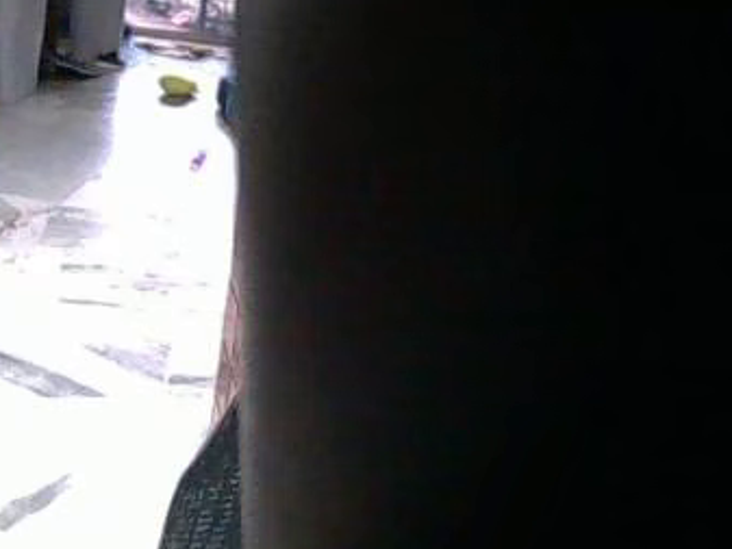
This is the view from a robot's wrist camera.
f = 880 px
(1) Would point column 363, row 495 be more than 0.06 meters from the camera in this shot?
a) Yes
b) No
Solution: a
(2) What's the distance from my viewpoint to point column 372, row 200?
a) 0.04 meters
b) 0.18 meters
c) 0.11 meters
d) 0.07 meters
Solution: d
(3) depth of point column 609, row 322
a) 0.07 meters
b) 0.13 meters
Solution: a
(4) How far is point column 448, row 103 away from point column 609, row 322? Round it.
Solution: 0.02 meters.
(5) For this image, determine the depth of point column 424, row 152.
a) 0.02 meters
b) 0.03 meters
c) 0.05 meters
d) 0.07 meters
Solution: d
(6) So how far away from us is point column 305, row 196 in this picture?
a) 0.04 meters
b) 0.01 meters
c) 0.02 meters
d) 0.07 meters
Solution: d
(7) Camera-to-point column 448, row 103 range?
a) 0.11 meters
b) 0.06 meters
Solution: b
